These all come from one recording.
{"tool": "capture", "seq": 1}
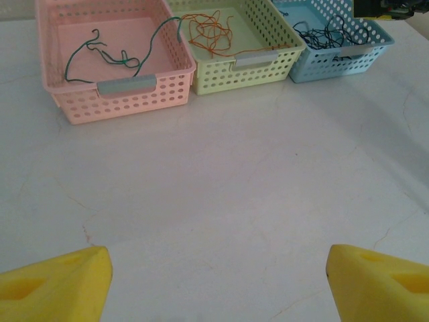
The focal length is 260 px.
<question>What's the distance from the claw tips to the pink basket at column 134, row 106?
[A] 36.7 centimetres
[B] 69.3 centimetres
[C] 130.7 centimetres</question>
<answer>[A]</answer>
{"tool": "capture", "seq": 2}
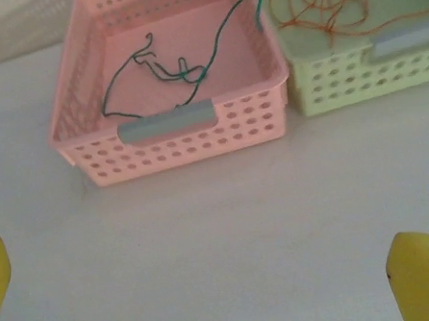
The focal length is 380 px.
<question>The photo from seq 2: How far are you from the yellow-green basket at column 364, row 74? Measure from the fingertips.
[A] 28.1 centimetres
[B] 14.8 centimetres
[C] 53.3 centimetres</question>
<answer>[A]</answer>
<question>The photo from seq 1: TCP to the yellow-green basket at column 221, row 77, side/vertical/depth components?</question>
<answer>0.8 centimetres right, 0.5 centimetres up, 39.9 centimetres forward.</answer>
